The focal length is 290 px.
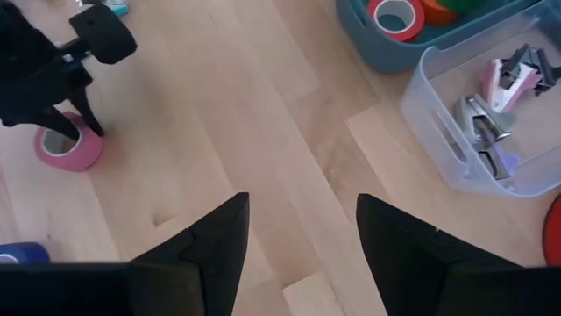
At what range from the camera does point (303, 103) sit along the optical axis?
1.041 ft

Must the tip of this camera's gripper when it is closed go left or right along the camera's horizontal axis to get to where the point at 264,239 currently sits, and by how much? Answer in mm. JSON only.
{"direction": "left", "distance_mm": 25}

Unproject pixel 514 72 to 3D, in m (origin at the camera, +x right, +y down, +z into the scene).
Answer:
(0.235, -0.084, 0.281)

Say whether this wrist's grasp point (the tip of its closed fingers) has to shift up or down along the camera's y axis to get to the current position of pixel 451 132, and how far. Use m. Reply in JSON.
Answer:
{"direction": "up", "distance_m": 0.039}

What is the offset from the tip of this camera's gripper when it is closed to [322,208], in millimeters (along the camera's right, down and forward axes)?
(34, 34, 183)

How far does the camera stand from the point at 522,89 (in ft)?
0.922

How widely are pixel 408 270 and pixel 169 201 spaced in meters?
0.280

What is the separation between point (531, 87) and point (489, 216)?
13.6 cm

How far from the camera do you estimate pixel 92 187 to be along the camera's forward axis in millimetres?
317

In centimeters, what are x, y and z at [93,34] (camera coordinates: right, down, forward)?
(-16.9, -11.2, 25.8)

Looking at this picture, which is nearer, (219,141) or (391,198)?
(391,198)

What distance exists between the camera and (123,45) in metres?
0.265

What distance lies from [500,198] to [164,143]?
0.357 metres

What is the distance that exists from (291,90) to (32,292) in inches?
12.00

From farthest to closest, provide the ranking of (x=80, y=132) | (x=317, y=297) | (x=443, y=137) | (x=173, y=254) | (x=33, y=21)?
(x=33, y=21)
(x=80, y=132)
(x=317, y=297)
(x=443, y=137)
(x=173, y=254)

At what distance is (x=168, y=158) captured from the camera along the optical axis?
12.48 inches

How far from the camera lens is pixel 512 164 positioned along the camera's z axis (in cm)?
26.2

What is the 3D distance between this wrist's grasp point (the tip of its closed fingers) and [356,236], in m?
0.197

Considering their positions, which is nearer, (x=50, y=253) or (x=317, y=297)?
(x=317, y=297)

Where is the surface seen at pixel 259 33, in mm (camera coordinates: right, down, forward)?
(-24, -147, 339)

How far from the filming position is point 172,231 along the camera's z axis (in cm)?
30.0

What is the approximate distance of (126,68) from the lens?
0.345m

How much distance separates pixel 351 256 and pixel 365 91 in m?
0.175

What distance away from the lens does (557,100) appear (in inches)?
11.50

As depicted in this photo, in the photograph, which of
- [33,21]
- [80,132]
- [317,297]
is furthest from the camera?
[33,21]

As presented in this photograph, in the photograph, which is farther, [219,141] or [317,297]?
[219,141]

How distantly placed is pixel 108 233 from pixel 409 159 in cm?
33.1
